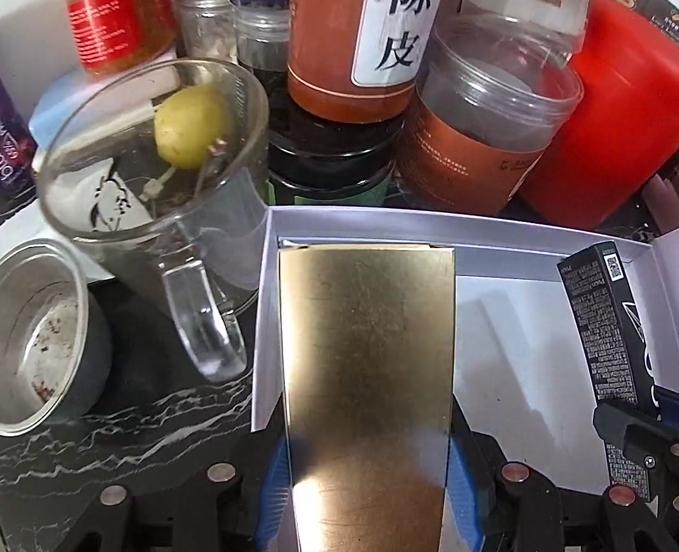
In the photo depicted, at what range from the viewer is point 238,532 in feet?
0.191

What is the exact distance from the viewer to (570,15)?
0.103 meters

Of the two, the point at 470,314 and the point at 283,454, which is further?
the point at 470,314

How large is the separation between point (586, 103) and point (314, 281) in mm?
181

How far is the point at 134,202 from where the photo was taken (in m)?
0.167

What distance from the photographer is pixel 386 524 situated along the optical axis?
0.089 meters

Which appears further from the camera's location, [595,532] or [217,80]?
[217,80]

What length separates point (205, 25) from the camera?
187mm

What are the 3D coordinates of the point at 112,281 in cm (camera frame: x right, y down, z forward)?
(-14.0, 0.1, 19.9)

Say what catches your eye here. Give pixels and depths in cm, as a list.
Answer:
- amber labelled jar (371, 10): 10.1 cm
- flat gold-coloured metallic cardboard box (365, 398): 8.7 cm
- yellow-green fruit (192, 127): 18.9 cm

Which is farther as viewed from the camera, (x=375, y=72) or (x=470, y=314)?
(x=470, y=314)

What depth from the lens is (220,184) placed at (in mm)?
99

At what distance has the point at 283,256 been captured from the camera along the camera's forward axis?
0.088 metres

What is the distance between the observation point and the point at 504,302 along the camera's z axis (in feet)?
0.666

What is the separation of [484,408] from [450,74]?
166 millimetres

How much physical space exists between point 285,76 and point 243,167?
91 mm

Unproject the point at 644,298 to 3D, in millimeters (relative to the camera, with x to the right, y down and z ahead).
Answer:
(186, 10, 171)

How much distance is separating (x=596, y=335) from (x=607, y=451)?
57 mm
